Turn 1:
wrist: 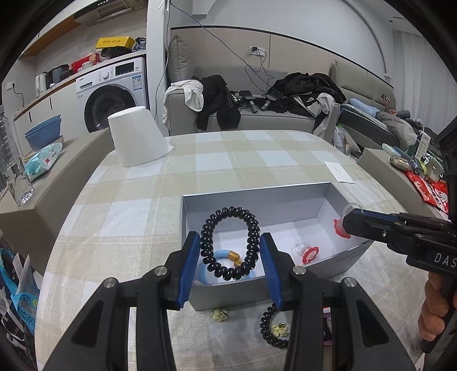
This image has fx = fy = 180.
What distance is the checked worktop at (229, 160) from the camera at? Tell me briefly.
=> Roughly 36.5 centimetres.
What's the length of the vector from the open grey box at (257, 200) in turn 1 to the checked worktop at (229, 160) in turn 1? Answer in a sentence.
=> It's about 19.3 centimetres.
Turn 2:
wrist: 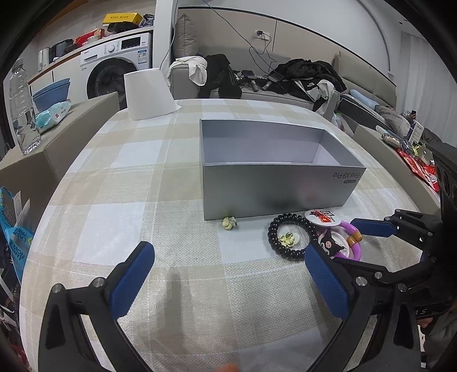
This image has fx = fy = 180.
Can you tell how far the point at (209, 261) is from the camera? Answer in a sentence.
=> The camera is 13.8 centimetres from the point at (209, 261).
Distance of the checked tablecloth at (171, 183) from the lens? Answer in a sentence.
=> I'd estimate 20.1 centimetres.
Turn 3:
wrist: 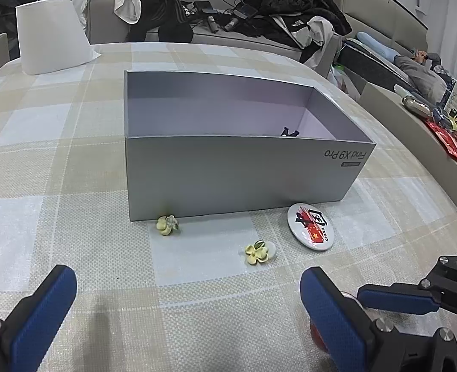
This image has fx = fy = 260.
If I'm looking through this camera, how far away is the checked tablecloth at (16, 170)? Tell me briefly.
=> 16.0 centimetres or so.
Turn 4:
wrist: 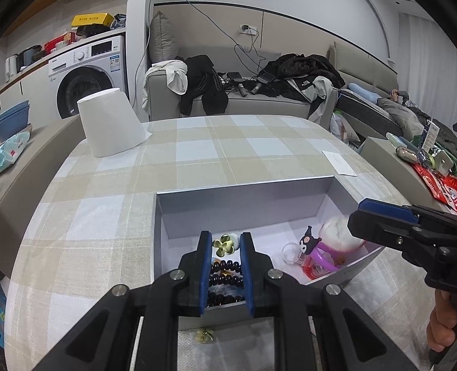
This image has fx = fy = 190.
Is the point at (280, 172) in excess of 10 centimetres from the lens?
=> Yep.
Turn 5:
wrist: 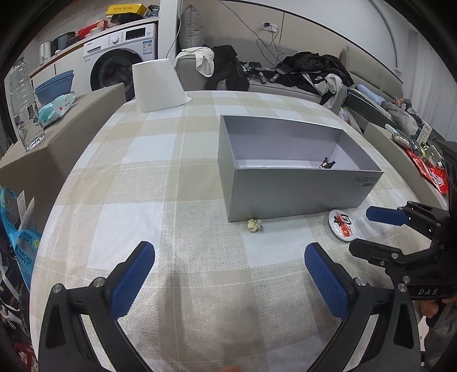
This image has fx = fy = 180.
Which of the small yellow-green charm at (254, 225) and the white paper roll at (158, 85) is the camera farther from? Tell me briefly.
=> The white paper roll.
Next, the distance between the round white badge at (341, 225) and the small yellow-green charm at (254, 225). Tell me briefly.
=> ~9.9 centimetres
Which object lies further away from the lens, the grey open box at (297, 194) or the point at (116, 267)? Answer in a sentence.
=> That would be the grey open box at (297, 194).
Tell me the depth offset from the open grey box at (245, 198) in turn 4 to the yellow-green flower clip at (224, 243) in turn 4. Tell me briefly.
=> -4.9 centimetres.
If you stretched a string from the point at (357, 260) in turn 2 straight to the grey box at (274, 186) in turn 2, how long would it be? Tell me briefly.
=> Estimated: 11.3 centimetres.
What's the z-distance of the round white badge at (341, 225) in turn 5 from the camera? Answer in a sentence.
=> Its depth is about 16.0 centimetres.
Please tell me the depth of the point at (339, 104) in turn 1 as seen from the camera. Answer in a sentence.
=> Its depth is about 115.8 centimetres.
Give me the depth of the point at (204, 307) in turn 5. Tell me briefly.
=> Around 10.9 centimetres.
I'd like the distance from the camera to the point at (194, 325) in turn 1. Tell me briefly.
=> 12.5 centimetres or so.
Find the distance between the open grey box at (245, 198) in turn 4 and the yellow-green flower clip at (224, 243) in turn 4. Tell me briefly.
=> Estimated: 6.0 centimetres.
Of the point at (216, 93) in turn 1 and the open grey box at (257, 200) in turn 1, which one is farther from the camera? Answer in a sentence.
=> The farther one is the point at (216, 93) in turn 1.
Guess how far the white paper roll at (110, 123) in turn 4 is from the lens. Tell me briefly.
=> Roughly 28.5 centimetres from the viewpoint.
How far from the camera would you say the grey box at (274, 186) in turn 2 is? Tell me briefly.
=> Approximately 14.9 centimetres.
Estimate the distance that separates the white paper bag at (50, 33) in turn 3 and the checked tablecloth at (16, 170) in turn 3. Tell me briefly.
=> 25.5 centimetres
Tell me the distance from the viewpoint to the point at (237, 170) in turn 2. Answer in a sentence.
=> The depth is 13.1 centimetres.
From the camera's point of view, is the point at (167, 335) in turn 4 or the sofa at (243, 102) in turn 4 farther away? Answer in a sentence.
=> The sofa at (243, 102) in turn 4 is further.
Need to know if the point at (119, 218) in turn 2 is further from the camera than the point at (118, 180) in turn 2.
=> Nope.
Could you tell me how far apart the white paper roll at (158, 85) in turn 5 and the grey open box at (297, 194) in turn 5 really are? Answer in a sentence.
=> My estimate is 35.3 centimetres.
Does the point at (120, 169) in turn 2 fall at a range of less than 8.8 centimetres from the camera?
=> Nope.
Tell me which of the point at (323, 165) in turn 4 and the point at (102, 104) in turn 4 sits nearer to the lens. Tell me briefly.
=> the point at (102, 104) in turn 4
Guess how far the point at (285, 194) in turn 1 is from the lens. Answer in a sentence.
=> It's 19.3 centimetres away.
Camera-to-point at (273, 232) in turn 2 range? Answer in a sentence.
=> It's 15.4 centimetres away.
